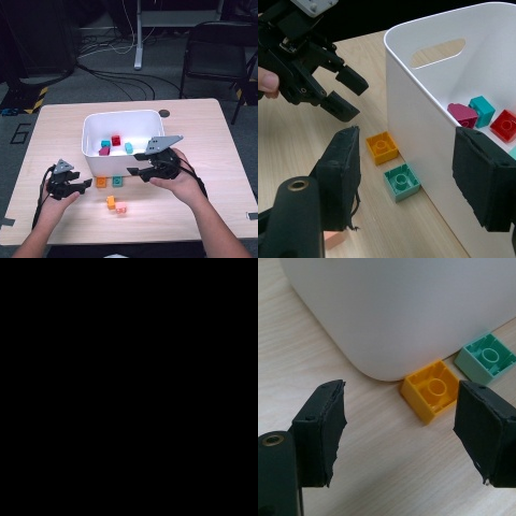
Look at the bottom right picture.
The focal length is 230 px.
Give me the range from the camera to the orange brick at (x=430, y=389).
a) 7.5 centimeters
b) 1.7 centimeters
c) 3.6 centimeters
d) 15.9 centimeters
d
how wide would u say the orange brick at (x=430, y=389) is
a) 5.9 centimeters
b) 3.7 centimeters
b
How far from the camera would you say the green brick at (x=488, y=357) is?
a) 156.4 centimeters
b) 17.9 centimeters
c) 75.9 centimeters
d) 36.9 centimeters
b
